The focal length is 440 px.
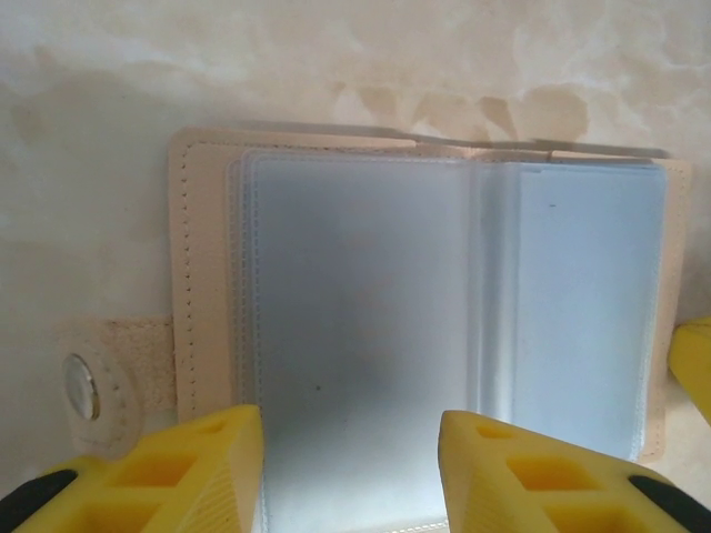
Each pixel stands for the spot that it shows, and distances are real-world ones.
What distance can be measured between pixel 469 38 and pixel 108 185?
10.0 cm

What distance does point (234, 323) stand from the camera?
0.10 metres

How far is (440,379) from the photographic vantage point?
114 millimetres

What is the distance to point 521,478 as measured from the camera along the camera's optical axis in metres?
0.07

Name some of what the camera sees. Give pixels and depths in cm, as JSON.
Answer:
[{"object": "pale grey credit card", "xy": [356, 301], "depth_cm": 10.5}]

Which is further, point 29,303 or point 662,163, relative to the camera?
point 662,163

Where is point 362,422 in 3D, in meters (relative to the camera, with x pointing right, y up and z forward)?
(0.004, -0.038, 0.108)

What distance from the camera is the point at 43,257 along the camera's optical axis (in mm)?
89

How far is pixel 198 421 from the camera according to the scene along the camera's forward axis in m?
0.08

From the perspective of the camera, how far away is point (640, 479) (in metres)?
0.06

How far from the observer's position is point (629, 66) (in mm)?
139

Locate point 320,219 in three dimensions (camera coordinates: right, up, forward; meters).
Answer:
(-0.006, 0.012, 0.103)

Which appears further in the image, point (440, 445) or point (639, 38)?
point (639, 38)

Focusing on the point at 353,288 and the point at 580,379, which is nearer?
the point at 353,288

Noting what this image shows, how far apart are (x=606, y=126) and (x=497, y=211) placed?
0.06 m

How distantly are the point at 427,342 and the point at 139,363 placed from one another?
0.07 metres

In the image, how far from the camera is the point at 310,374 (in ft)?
0.34

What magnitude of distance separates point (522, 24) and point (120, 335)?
13.4 cm
